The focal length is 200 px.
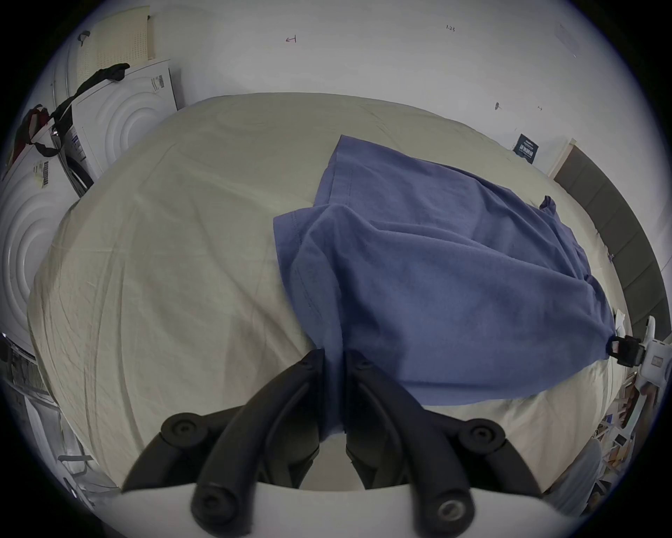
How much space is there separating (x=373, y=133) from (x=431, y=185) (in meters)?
0.18

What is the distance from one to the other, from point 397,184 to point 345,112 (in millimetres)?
340

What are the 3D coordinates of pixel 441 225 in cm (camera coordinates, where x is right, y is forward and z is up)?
(10.4, 17.7, 4.4)

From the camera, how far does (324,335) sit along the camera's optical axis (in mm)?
113

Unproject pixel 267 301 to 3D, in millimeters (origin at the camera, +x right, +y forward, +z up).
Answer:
(-48, 131, -22)

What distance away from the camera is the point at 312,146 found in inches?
9.93

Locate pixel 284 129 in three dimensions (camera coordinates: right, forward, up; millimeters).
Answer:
(-93, 290, 251)

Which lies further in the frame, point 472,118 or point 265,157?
point 472,118

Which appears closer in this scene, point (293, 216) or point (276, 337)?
point (276, 337)

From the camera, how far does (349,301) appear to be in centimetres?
13.6

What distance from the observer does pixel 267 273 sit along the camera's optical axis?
5.58 inches

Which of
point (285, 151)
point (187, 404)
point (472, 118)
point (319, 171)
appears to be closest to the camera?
point (187, 404)

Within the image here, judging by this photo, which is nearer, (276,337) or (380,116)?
(276,337)

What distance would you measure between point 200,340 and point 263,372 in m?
0.05

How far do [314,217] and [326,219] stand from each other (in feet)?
0.05

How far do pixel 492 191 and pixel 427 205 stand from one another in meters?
0.15

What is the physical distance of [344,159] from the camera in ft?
0.73

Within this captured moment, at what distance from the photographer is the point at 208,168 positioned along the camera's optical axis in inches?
8.41

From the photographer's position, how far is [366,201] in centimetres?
18.6

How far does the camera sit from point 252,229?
162 mm

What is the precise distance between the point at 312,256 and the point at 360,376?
8.2cm

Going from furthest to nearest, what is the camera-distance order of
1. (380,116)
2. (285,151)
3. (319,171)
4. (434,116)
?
(434,116) > (380,116) > (285,151) > (319,171)

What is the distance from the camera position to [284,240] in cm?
14.7
